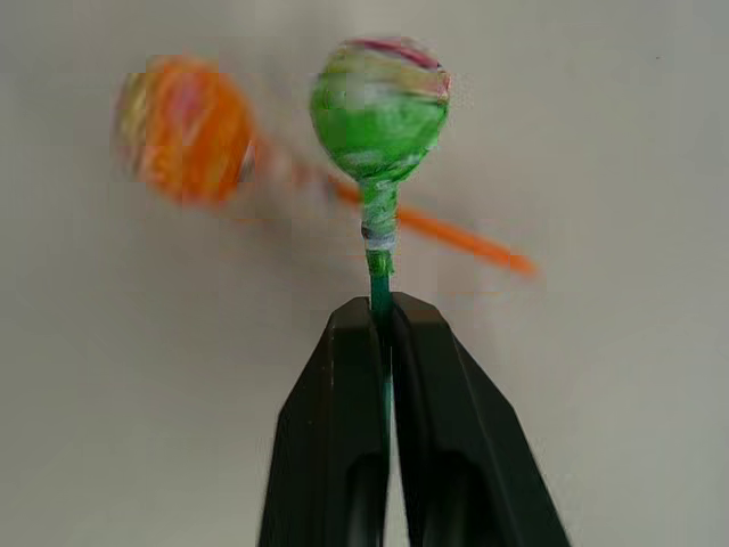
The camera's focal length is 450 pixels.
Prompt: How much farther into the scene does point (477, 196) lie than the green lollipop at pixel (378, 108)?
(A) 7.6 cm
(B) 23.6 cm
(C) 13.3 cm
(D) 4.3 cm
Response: (D)

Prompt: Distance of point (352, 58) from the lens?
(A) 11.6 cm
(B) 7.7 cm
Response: (B)

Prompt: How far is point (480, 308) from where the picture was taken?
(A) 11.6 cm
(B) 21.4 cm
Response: (A)

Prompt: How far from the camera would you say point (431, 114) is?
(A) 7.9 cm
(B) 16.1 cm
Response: (A)

